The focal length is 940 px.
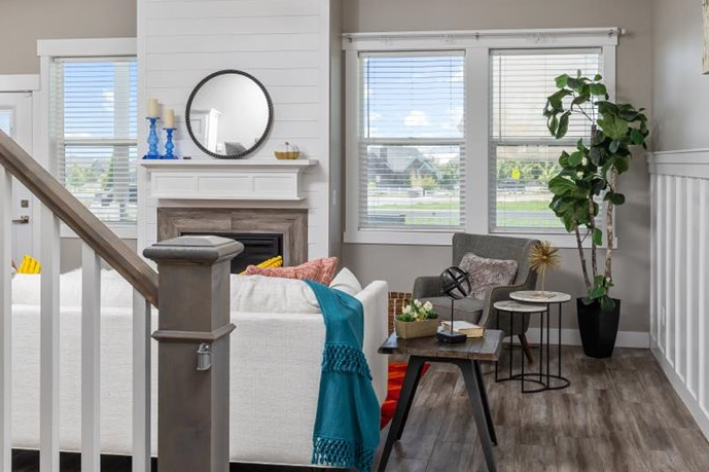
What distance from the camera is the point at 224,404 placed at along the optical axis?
6.40ft

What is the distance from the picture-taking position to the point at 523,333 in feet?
19.5

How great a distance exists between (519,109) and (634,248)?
133cm

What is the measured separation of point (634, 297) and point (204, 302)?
5458mm

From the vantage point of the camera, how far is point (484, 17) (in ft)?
22.9

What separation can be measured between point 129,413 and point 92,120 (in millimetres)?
4466

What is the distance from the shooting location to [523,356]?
577 cm

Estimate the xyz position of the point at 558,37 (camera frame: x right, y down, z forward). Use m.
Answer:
(1.47, -1.43, 6.85)

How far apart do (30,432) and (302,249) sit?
11.0 ft

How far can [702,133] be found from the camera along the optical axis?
477cm

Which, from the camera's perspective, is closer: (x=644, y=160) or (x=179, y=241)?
(x=179, y=241)

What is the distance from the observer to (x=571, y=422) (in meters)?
4.69

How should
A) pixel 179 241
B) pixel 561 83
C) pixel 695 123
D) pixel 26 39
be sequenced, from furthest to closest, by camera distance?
pixel 26 39 → pixel 561 83 → pixel 695 123 → pixel 179 241

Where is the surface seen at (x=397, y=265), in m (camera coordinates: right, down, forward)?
(0.33, 0.23, 7.19)

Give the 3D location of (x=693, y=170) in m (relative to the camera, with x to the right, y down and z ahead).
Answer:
(1.70, -0.33, 4.71)

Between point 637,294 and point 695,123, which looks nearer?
point 695,123

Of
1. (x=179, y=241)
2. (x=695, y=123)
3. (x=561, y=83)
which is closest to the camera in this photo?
(x=179, y=241)

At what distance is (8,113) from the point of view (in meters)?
7.70

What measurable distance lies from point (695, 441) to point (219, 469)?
3.04 metres

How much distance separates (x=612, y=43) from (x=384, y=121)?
175 cm

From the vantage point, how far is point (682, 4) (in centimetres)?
539

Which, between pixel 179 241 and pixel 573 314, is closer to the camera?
pixel 179 241

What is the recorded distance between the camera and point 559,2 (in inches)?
271
